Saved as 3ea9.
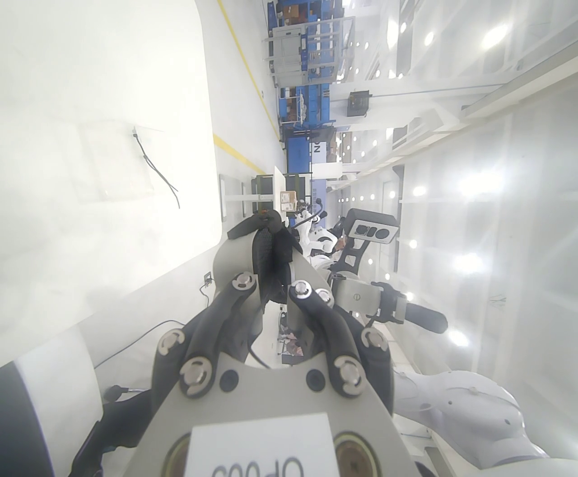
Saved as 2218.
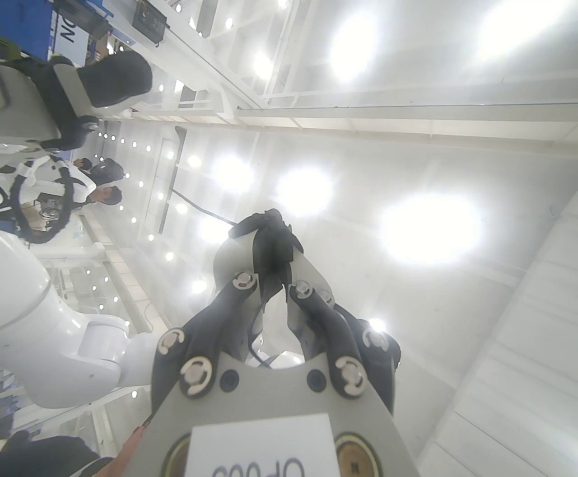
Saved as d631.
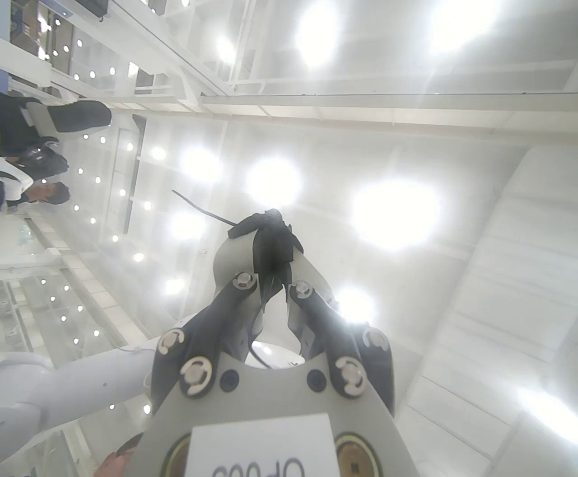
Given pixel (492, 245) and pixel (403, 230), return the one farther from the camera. pixel (403, 230)
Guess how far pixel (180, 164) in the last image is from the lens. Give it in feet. Its depth is about 19.9 feet.
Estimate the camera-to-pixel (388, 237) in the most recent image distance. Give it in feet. I'd say 15.7 feet.
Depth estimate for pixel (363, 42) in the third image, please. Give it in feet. 12.6 feet from the camera.
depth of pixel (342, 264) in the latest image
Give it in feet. Close to 17.0 feet.
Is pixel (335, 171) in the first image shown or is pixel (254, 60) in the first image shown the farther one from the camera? Pixel (335, 171) in the first image shown is the more distant one.
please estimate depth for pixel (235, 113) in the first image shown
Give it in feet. 8.2 feet, roughly.
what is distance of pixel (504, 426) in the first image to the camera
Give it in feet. Depth: 1.1 feet.
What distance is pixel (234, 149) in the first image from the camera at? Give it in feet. 8.1 feet or so.
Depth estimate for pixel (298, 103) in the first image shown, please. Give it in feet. About 16.6 feet.
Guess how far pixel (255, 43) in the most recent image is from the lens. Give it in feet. It's about 15.2 feet away.
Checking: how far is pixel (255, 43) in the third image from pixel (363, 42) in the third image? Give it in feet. Roughly 7.9 feet in a straight line.
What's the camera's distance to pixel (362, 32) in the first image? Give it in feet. Depth: 15.4 feet.
